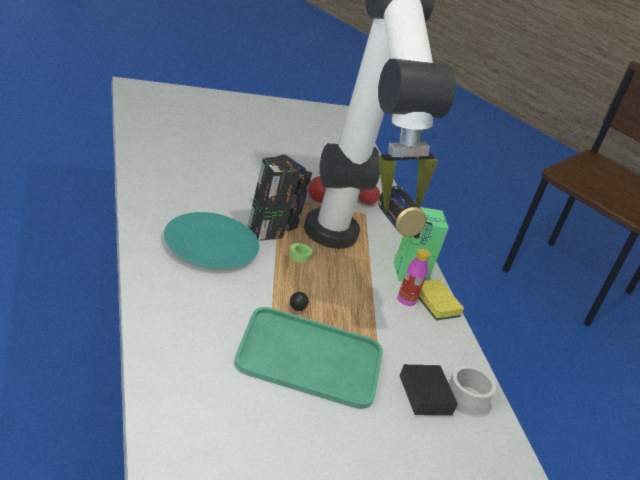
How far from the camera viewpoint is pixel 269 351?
1.764 m

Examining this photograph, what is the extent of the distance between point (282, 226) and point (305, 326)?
32.9 centimetres

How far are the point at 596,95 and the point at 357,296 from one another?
2934mm

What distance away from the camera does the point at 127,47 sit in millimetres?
4346

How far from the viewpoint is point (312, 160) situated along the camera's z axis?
2489 millimetres

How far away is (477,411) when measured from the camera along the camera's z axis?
1.756 metres

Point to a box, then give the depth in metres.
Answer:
[273, 197], 2.025 metres

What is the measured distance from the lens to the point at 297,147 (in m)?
2.533

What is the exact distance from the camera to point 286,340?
180.4 centimetres

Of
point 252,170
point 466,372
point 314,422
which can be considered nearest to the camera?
point 314,422

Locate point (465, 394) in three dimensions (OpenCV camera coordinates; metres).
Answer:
(0.293, 0.311, 1.736)

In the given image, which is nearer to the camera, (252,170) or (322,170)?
(322,170)

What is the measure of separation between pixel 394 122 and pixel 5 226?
1.728 meters

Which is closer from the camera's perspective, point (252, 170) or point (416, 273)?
point (416, 273)

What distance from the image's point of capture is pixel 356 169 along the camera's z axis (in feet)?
6.671

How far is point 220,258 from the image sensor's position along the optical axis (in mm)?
1986

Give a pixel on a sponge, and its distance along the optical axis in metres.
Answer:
(439, 300), 2.012 metres

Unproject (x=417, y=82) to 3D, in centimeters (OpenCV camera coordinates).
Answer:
(18.5, -30.0, 163.8)

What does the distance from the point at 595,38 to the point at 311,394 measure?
330.9 cm
